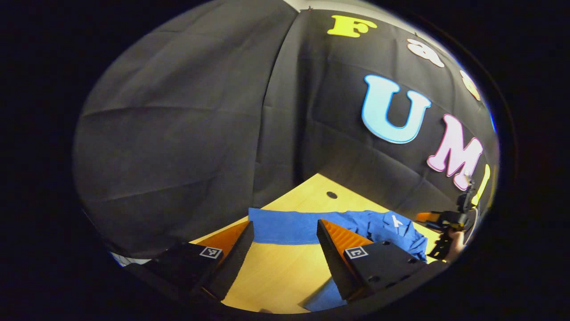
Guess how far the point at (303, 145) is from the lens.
Looks like 78.3cm.
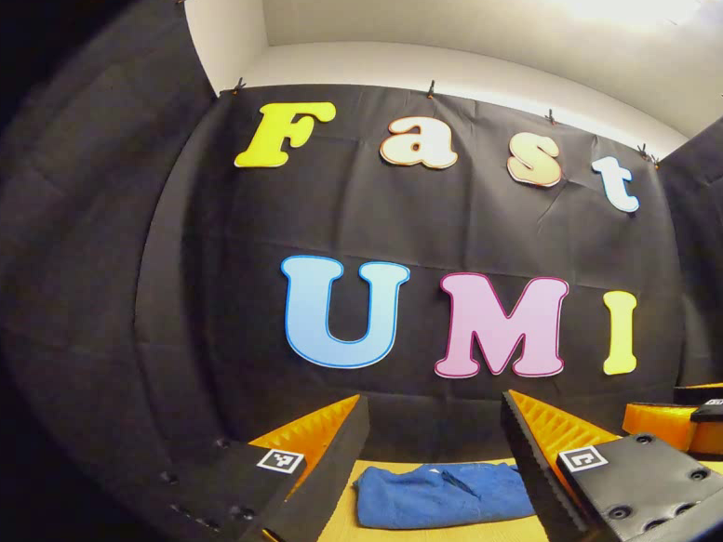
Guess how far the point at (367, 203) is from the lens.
Looks like 81.9cm.
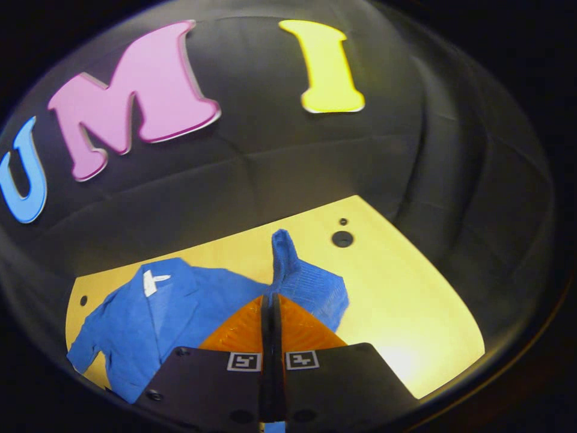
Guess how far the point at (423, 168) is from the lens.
Looks like 61.4cm.
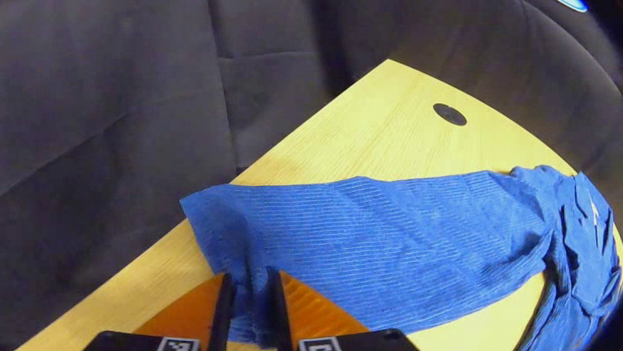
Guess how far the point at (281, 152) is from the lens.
Looks like 24.3cm.
